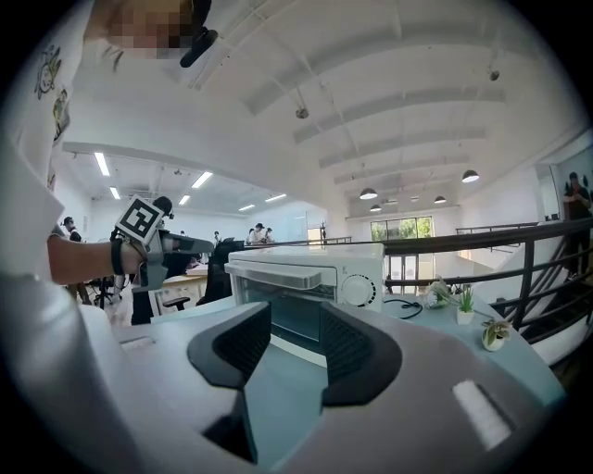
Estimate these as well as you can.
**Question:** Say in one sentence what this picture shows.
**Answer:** A gripper with dark ridged fingers faces a white toaster oven on a light blue-green table in a bright, white-walled room.

**Question:** Give me the depth of the oven seen at (x=306, y=278).
**Answer:** 0.21 m

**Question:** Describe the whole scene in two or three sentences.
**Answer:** A white toaster oven with a dial stands on a light blue-green table, with small potted plants to its right and a gripper's dark jaws in the foreground. On the left, a person's arm is next to a device bearing a black-and-white square marker. Behind are a dark railing, hanging lamps, a bright window and several people in a large white room.

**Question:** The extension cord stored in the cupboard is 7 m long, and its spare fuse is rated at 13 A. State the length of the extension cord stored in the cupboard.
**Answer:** 7 m

**Question:** Estimate the camera's range to the surface at (x=292, y=159).
**Answer:** 3.40 m

**Question:** Does the handle seen at (x=279, y=276) appear closer to the camera than the surface at (x=407, y=228) in this picture? (Y/N)
**Answer:** Y

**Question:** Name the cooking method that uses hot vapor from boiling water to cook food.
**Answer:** Steaming

**Question:** Which is farther from the spot the photo was taken from, the surface at (x=182, y=133) or the surface at (x=392, y=162)?
**Answer:** the surface at (x=392, y=162)

